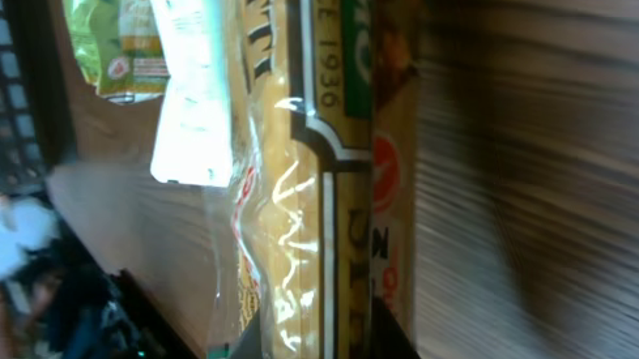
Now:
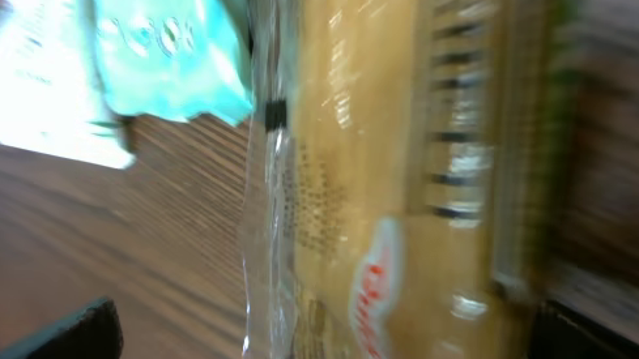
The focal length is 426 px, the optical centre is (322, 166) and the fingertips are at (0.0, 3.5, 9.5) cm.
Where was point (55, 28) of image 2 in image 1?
[201, 85]
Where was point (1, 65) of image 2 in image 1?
[172, 122]
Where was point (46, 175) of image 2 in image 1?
[211, 202]
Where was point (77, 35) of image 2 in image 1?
[217, 89]
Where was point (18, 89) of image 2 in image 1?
[185, 138]
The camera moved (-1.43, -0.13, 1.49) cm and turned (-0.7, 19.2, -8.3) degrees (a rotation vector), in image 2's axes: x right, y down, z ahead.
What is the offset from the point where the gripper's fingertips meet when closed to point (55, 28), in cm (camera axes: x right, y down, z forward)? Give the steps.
In image 1: (201, 85)
Lens distortion: small, but the parallax is too slight for a reliable depth
Depth by eye ≈ 16.3 cm
Right of the camera ≈ -10.4 cm
Down from the camera ≈ -5.4 cm
From the fingertips = (right, down, depth) - fingertips = (-10.4, -5.4, 16.3) - (0.0, 3.5, 9.5) = (-10.4, -8.9, 6.8) cm
Between the fingers? no
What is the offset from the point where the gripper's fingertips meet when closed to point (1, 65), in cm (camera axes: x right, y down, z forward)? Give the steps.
In image 1: (172, 122)
Lens distortion: small
With the camera's turn undone = (172, 122) rotated by (0.7, -19.2, 8.3) degrees = (-7, 70)
Parallax in x = -7 - 1 = -8 px, too small to triangulate
Depth by eye ≈ 18.0 cm
Right of the camera ≈ -13.8 cm
Down from the camera ≈ -4.3 cm
From the fingertips = (right, down, depth) - fingertips = (-13.8, -4.3, 18.0) - (0.0, 3.5, 9.5) = (-13.8, -7.8, 8.5) cm
Between the fingers? no
